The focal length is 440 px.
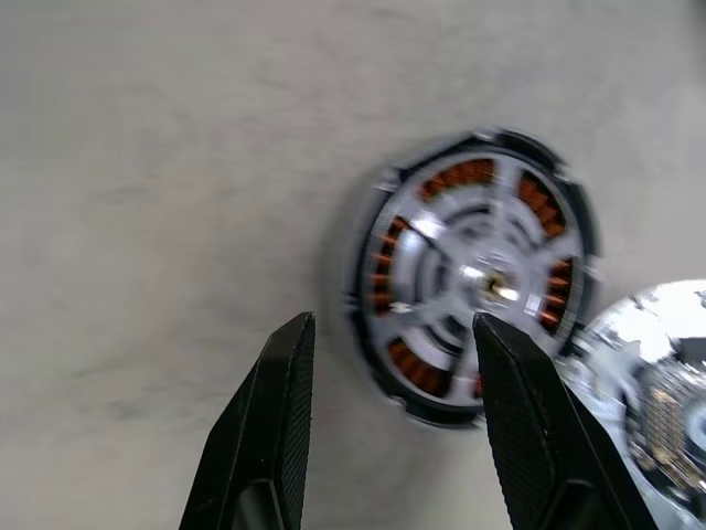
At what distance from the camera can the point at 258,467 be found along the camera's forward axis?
6.1 cm

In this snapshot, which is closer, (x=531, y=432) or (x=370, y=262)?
(x=531, y=432)

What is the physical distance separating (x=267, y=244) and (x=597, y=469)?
0.087 metres

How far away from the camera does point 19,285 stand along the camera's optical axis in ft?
0.319

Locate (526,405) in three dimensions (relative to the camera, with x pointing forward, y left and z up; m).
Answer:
(0.071, -0.029, -0.023)

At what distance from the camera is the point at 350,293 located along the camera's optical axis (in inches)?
4.73

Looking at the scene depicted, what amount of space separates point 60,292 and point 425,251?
92mm

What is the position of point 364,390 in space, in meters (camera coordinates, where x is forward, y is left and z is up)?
(0.129, -0.005, -0.037)

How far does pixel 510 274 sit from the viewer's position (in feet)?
0.438

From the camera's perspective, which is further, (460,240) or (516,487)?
(460,240)

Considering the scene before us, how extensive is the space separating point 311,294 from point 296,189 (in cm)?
2.9

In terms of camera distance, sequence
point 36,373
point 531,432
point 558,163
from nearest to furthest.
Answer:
point 531,432 < point 36,373 < point 558,163

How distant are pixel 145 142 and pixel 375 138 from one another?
63mm

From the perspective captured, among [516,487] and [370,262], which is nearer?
[516,487]

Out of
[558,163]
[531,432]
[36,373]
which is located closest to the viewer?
[531,432]

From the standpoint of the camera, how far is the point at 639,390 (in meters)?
0.133

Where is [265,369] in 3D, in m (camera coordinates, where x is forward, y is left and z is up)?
(0.076, 0.014, -0.018)

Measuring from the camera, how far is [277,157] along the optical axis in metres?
0.118

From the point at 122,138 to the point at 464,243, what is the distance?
0.308 feet

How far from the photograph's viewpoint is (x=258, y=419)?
0.221ft

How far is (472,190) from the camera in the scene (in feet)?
0.420

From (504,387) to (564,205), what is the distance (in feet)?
0.272

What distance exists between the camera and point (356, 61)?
0.126m
